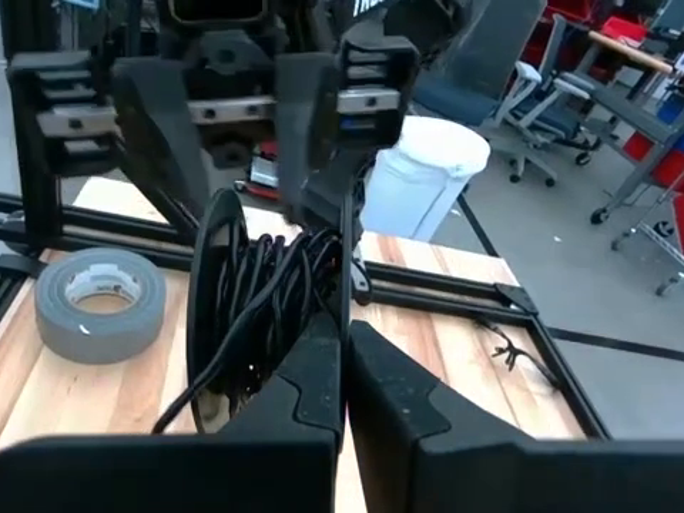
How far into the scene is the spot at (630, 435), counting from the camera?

183.9 cm

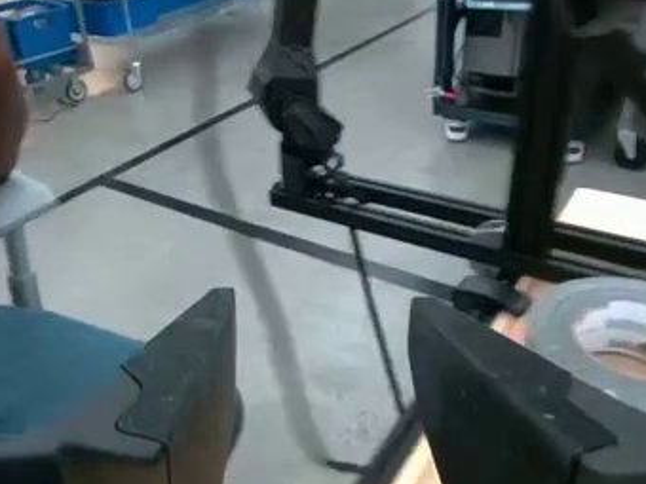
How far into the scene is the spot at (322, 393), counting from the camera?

146.7 cm

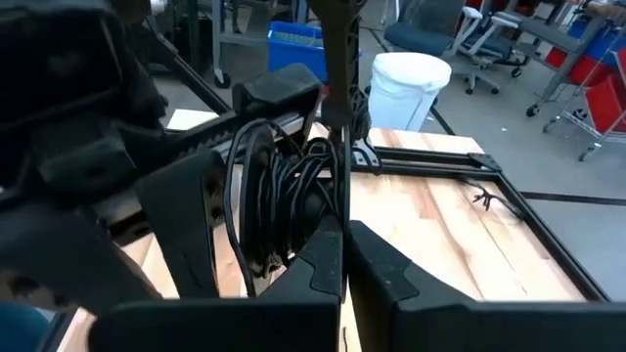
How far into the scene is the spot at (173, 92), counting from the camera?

225.0 cm

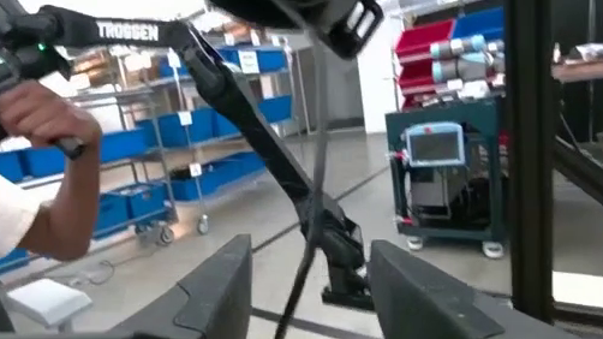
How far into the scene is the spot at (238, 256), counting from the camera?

8.8 cm

